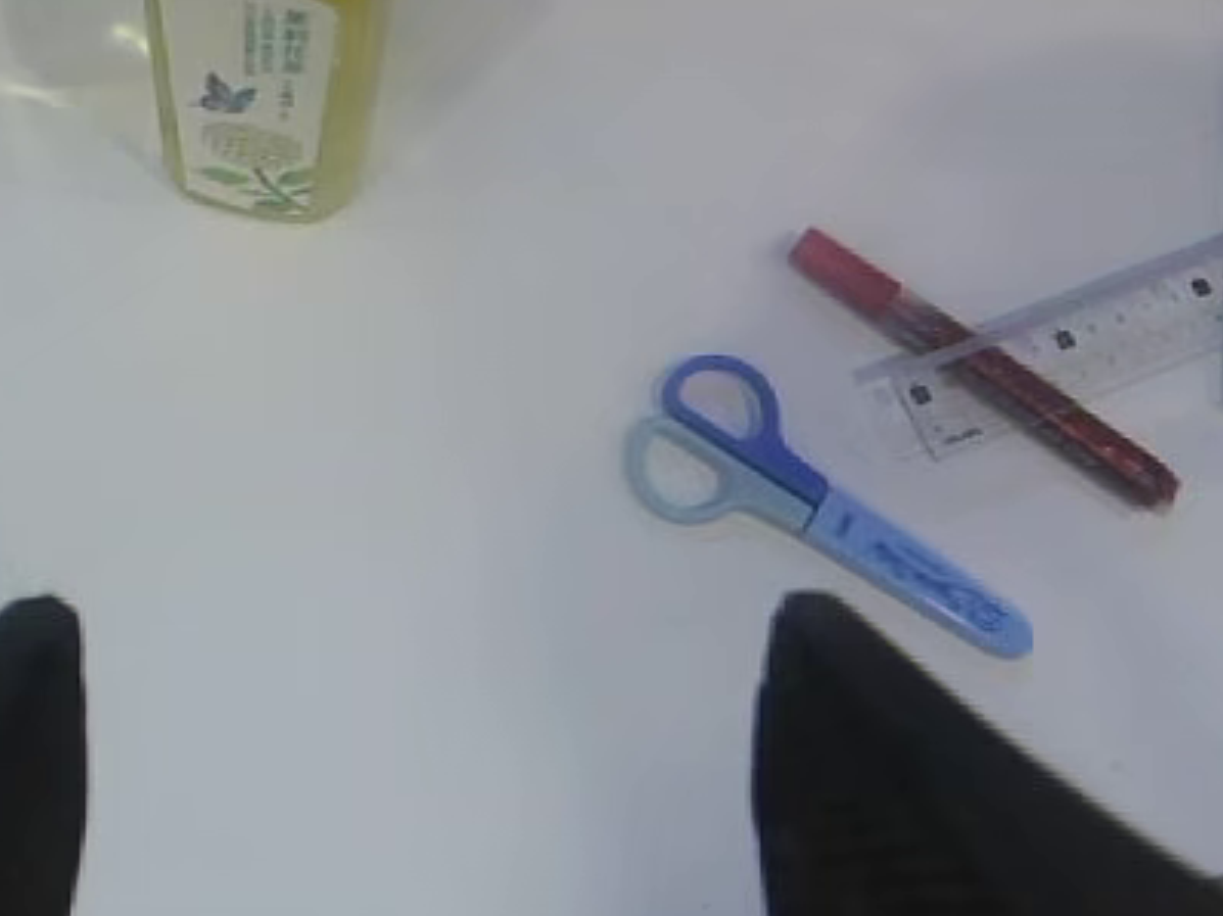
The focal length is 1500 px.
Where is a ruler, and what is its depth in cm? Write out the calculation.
Location: (1147, 320)
Opposite edges: (1096, 283), (1133, 380)
Span in the image = √((1133 − 1096)² + (380 − 283)²) = 104 px
Real span ≈ 3.2 cm
Depth = focal length × real span ÷ span in the image = 1500 × 3.2 ÷ 104 = 46.2 cm
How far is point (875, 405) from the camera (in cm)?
45.3
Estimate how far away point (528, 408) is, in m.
0.444
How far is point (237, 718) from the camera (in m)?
0.404
